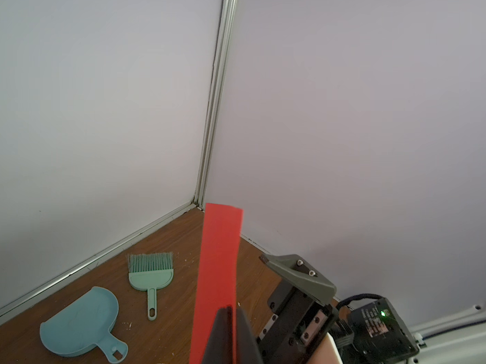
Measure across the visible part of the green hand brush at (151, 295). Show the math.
Actual size ≈ 17.0 cm
Edge pixels: (149, 254), (153, 319)
Size in pixels = √((153 − 149)² + (319 − 254)²) = 65 px
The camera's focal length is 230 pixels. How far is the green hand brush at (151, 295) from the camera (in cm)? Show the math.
Distance from the camera = focal length × actual size ÷ size in pixels = 230 × 17.0 ÷ 65 = 60.2 cm
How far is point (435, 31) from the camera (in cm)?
45.8
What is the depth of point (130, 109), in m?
0.571
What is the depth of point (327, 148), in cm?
63.2
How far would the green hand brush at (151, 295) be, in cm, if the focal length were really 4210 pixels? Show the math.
Distance from the camera = focal length × actual size ÷ size in pixels = 4210 × 17.0 ÷ 65 = 1101.1 cm
